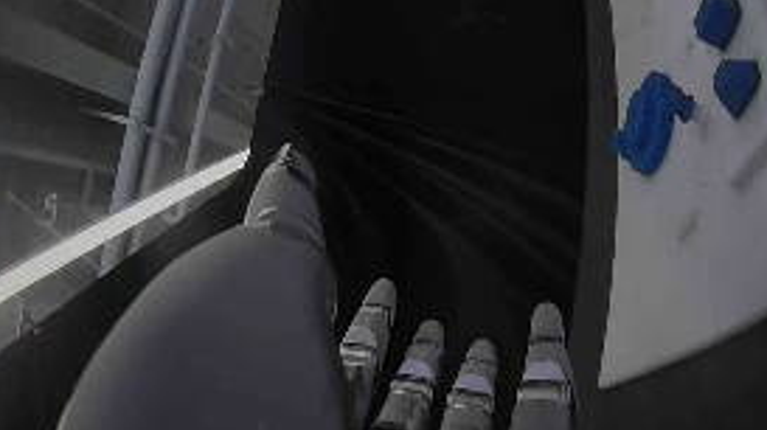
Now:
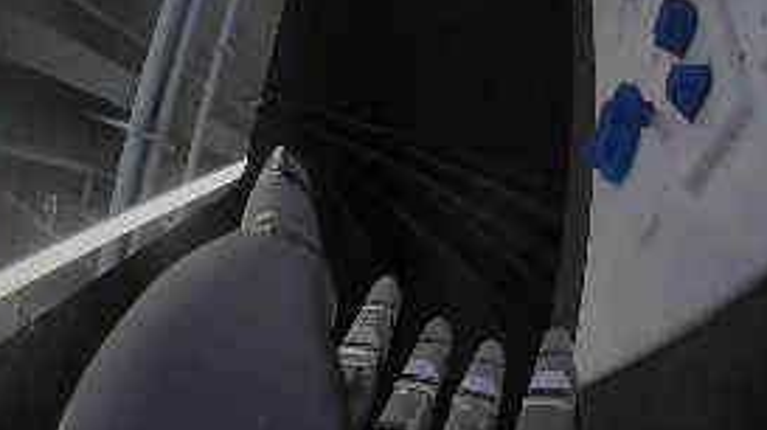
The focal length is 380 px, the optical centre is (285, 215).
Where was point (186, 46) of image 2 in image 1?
[185, 37]
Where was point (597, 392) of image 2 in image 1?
[625, 392]
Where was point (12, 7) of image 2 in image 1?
[7, 5]
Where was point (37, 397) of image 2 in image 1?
[45, 402]
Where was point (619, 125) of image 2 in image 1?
[652, 115]
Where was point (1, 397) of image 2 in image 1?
[8, 404]
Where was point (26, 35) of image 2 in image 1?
[22, 33]
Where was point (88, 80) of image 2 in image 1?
[86, 75]
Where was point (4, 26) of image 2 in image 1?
out of view
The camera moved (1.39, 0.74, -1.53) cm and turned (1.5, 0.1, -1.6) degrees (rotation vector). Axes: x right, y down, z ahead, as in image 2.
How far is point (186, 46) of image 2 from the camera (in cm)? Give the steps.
In image 1: (185, 37)
Lens distortion: too large to triangulate
Depth ≈ 216.3 cm
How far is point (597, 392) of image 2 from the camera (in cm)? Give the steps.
In image 1: (625, 392)
Lens distortion: too large to triangulate
Depth ≈ 16.5 cm
